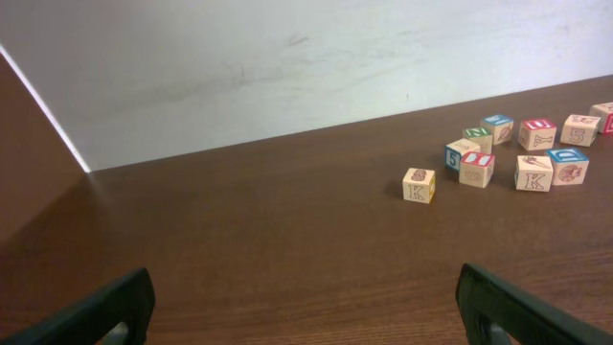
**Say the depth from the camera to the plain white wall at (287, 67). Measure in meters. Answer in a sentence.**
The plain white wall at (287, 67) is at a depth of 0.584 m.

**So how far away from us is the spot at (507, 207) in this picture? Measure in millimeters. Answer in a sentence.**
Along the camera's viewing axis, the spot at (507, 207) is 330 mm out.

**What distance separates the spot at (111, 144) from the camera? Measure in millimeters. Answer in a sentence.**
In camera coordinates, the spot at (111, 144) has a depth of 677 mm.

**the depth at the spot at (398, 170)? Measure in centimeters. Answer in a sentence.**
Relative to the camera, the spot at (398, 170) sits at a depth of 43.5 cm.

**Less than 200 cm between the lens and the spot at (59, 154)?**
yes

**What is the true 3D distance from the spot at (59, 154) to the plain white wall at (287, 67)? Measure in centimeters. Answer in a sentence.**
The distance from the spot at (59, 154) to the plain white wall at (287, 67) is 52.1 cm.

